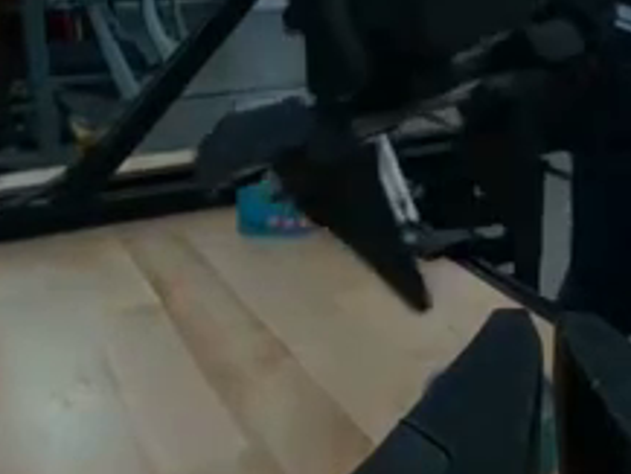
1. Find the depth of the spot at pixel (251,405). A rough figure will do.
~0.49m
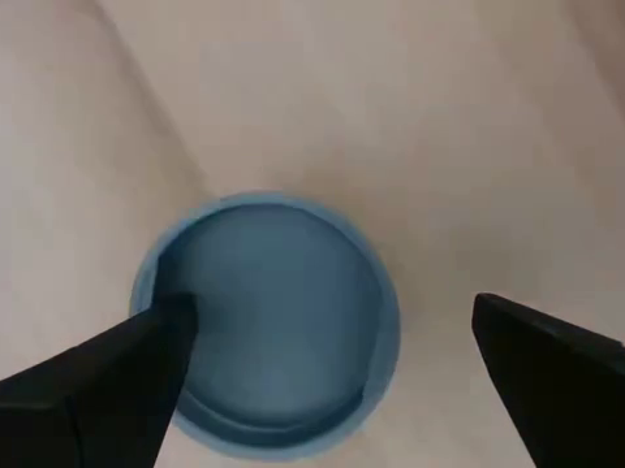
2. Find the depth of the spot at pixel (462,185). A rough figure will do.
~0.12m
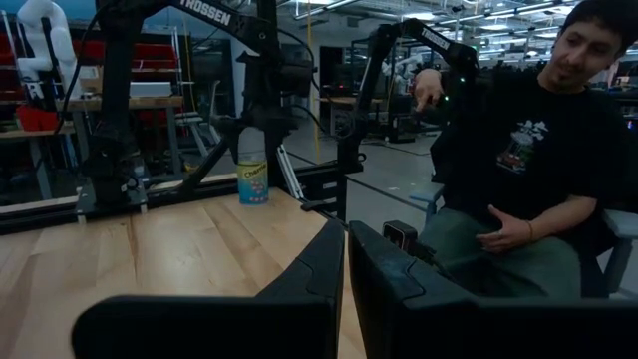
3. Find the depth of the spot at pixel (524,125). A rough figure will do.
~0.76m
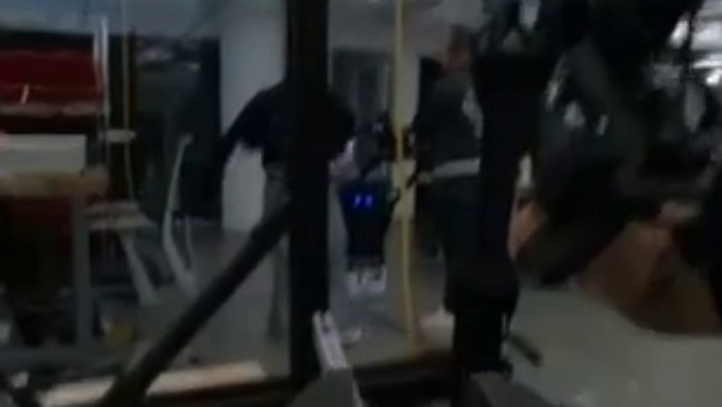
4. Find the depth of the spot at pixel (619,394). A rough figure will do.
~3.23m
